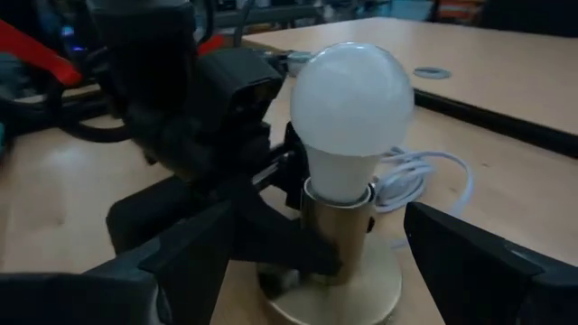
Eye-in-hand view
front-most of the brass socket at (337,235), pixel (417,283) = The brass socket at (337,235)
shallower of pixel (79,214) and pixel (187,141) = Pixel (187,141)
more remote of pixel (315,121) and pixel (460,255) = Pixel (315,121)
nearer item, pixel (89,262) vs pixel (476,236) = Pixel (476,236)
